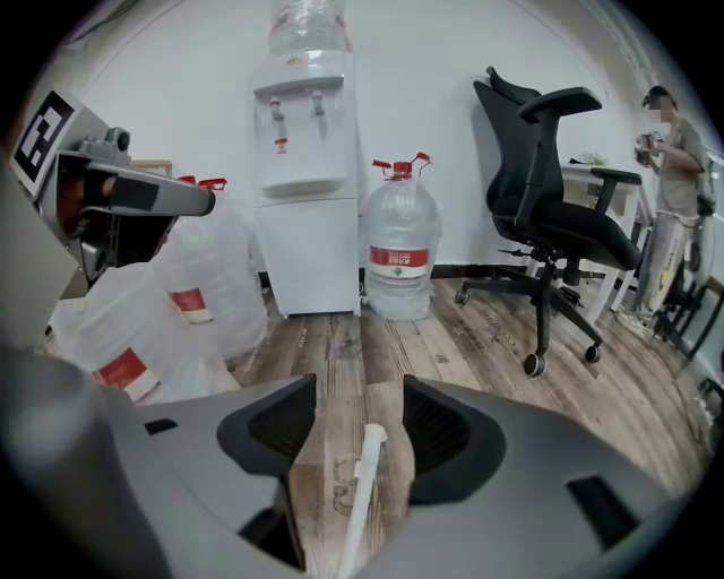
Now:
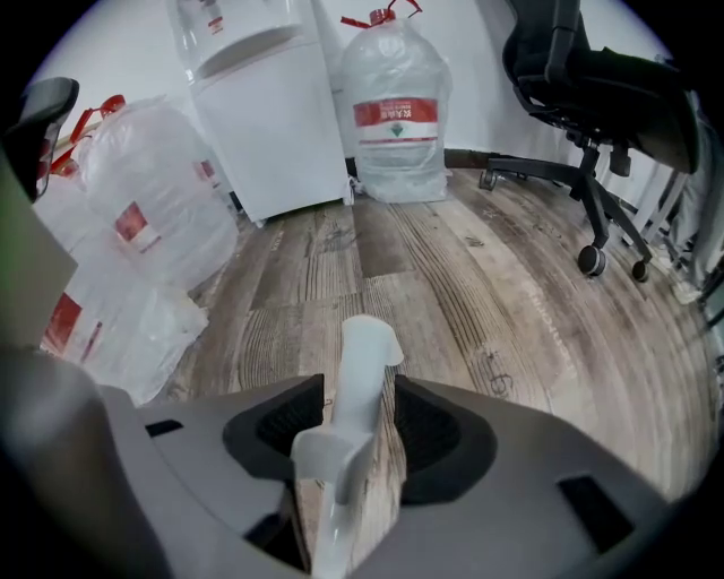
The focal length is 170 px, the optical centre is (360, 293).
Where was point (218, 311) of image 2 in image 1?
hidden
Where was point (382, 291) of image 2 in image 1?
[378, 394]
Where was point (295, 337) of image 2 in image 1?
[321, 420]
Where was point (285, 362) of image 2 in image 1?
[315, 437]
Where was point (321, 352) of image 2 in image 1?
[339, 432]
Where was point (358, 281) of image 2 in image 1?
[362, 385]
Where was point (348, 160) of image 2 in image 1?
[361, 269]
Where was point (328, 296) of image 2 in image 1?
[343, 395]
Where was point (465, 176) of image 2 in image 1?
[446, 289]
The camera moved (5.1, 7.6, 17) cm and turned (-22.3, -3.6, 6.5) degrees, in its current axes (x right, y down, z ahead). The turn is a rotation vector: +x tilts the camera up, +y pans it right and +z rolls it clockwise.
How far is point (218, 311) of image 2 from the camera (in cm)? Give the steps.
Match in image 1: hidden, so can't triangulate
Depth ≈ 26.5 cm
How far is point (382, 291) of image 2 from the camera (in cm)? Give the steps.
Match in image 1: (378, 394)
Lens distortion: too large to triangulate
Depth ≈ 24.4 cm
